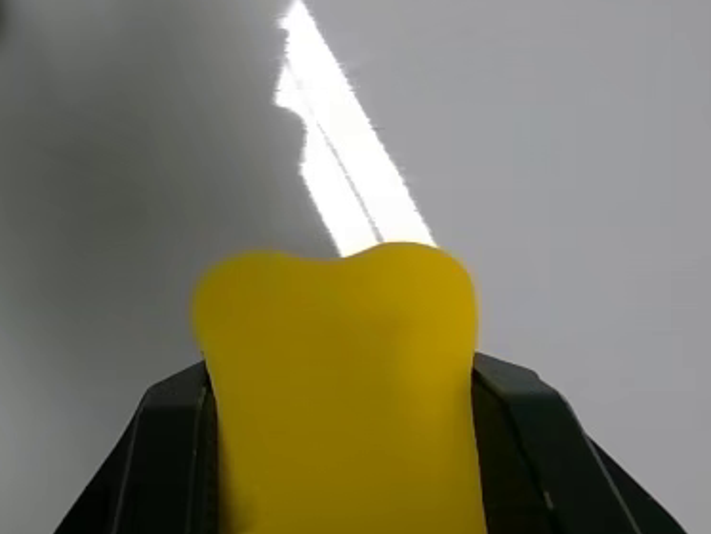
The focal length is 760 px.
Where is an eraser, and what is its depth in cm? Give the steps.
Position in the image: (344, 435)
Edge pixels: (227, 524), (482, 501)
Span in the image = √((482 - 227)² + (524 - 501)²) = 256 px
Real span ≈ 2.8 cm
Depth = focal length · real span / span in the image = 760 · 2.8 / 256 = 8.3 cm
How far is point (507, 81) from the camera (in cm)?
12.8
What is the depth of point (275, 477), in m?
0.083
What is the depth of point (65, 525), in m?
0.069
